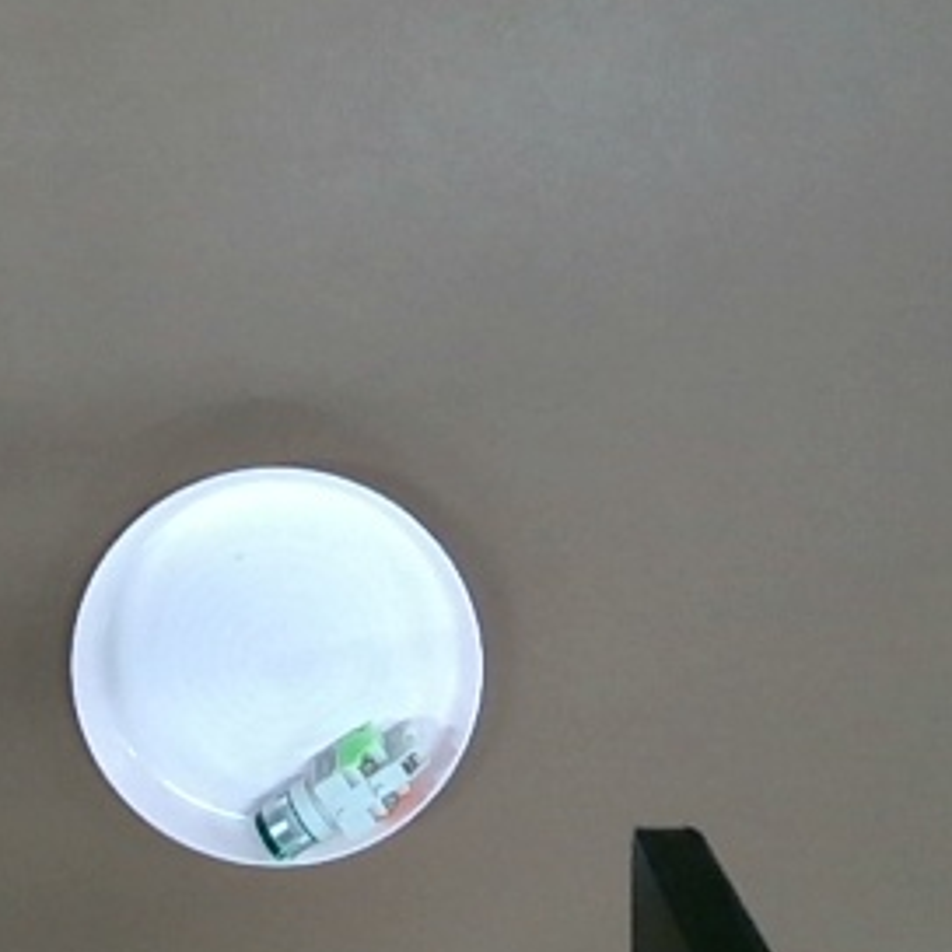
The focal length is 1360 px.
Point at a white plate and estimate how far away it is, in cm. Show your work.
Position in the image: (239, 635)
Endpoints: (86, 741), (457, 577)
Span in the image = √((457 − 86)² + (741 − 577)²) = 406 px
Real span ≈ 18.3 cm
Distance from the camera = focal length × real span ÷ span in the image = 1360 × 18.3 ÷ 406 = 61.3 cm
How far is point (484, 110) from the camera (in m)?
0.599
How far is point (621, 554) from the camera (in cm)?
61.9
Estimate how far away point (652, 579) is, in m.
0.620
